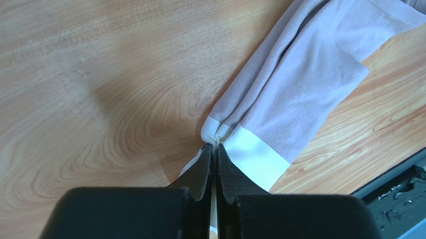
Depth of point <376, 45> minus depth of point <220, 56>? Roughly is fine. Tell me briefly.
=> By about 3 centimetres.
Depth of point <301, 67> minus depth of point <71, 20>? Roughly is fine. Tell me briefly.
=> By about 5 centimetres.
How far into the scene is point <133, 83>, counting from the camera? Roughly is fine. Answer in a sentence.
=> I'd estimate 12 centimetres.
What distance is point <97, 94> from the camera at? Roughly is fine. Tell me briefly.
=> About 12 centimetres from the camera.
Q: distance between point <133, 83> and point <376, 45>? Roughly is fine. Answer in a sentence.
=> It comes to 18 centimetres.
